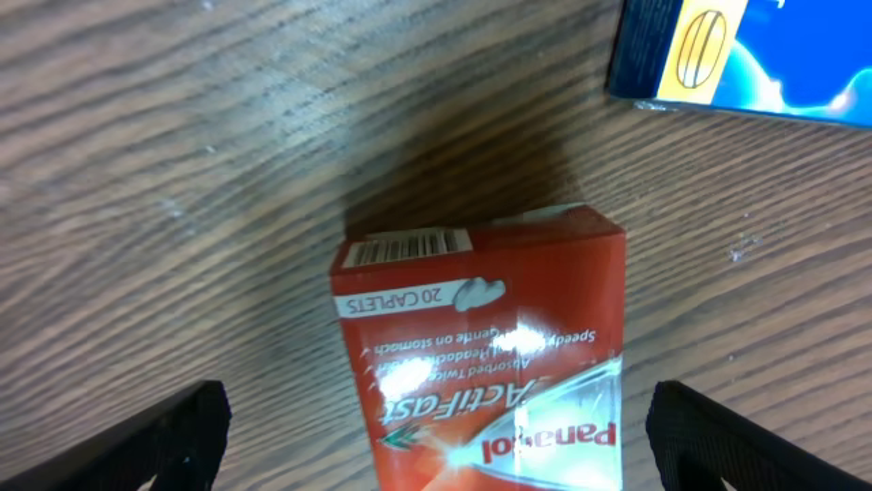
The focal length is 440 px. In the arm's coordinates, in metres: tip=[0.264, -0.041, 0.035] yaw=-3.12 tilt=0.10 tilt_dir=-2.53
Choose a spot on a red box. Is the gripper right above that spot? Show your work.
Red box: at (480, 307)
Going straight down, the gripper lands at: (426, 363)
Error right in the picture ≈ 0.012 m
Error up in the picture ≈ 0.015 m
Picture right, in the arm's axes = (cos(yaw), sin(yaw)) = (cos(-3.12), sin(-3.12)) = (-1.000, -0.022)
Picture up, in the arm's axes = (-sin(yaw), cos(yaw)) = (0.022, -1.000)
Move = error right × picture right + error up × picture up = 0.012 × (-1.000, -0.022) + 0.015 × (0.022, -1.000) = (-0.012, -0.015) m
Goal = tip + move = (0.264, -0.041) + (-0.012, -0.015) = (0.252, -0.056) m
Length of the move = √((-0.012)² + (-0.015)²) = 0.019 m
Lined up (within 0.02 m)? 0.019 < 0.02, so yes
